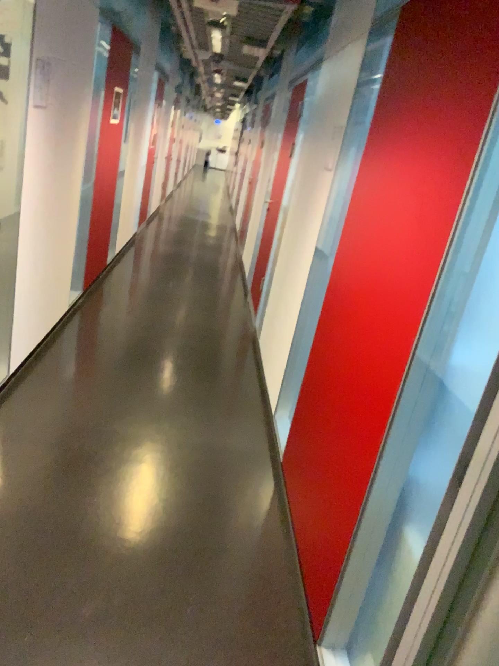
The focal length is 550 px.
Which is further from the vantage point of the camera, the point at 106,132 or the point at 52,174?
the point at 106,132

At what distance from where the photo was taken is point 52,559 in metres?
1.98

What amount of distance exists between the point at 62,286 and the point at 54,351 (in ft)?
2.05

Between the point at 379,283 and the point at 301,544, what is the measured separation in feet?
3.42

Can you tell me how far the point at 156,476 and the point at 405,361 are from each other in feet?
5.09

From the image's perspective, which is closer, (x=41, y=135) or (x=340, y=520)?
(x=340, y=520)

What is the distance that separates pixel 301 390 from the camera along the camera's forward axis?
252 cm

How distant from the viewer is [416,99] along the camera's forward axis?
171 cm

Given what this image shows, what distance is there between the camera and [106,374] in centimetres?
350

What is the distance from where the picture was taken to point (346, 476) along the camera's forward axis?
1765 millimetres

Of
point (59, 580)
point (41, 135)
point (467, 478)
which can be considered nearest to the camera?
point (467, 478)

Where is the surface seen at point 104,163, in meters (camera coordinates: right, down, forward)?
(-1.25, -1.40, 4.74)

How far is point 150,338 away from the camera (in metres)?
4.26

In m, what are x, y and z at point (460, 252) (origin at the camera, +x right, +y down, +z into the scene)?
(0.52, -0.18, 1.34)

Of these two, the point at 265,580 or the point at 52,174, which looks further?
the point at 52,174

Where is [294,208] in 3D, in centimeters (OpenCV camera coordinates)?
(29, -75, 349)

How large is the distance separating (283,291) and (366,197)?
1.36m

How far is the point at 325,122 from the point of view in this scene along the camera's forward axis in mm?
2975

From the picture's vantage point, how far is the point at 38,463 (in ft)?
8.18

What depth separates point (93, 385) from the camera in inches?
131

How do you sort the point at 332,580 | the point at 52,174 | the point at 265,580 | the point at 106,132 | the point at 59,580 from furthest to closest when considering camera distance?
the point at 106,132 → the point at 52,174 → the point at 265,580 → the point at 59,580 → the point at 332,580

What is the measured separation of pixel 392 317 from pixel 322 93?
6.73 ft

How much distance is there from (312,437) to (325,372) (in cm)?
27
